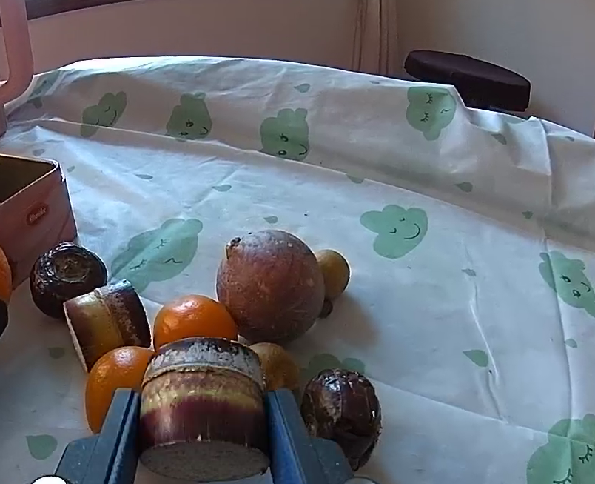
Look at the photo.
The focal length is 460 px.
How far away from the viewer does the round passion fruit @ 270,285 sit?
6.9 in

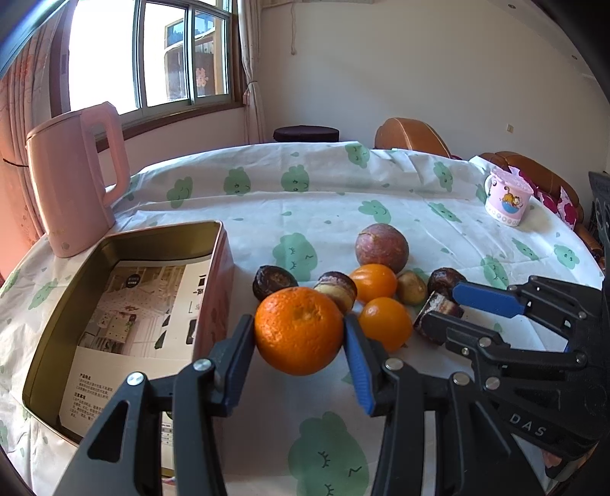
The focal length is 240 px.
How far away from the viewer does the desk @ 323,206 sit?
12.5 in

